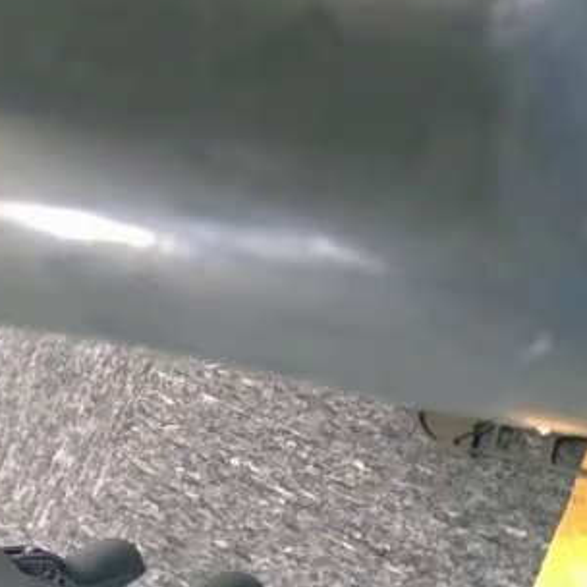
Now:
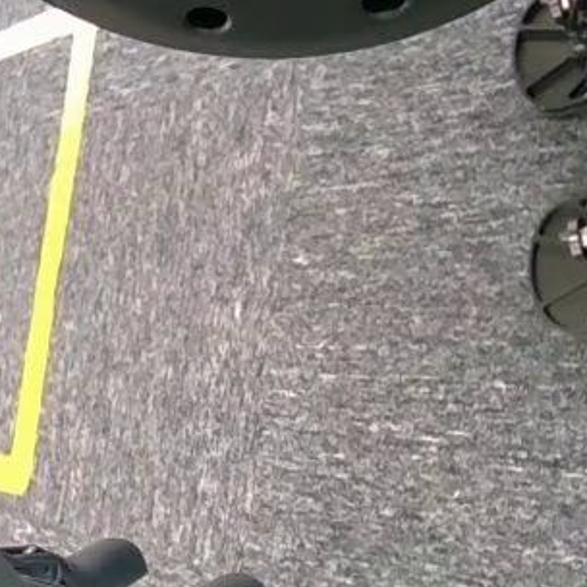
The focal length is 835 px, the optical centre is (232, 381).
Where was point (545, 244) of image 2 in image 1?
hidden
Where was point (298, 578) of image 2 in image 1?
hidden
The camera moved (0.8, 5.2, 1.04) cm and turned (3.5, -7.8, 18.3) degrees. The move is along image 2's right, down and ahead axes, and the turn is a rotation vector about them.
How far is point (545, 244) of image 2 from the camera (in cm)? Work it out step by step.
Same point in image 1: hidden, so can't triangulate
Depth by eye: about 58.9 cm
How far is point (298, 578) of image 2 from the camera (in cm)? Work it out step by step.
Same point in image 1: hidden, so can't triangulate
Depth by eye: about 69.7 cm
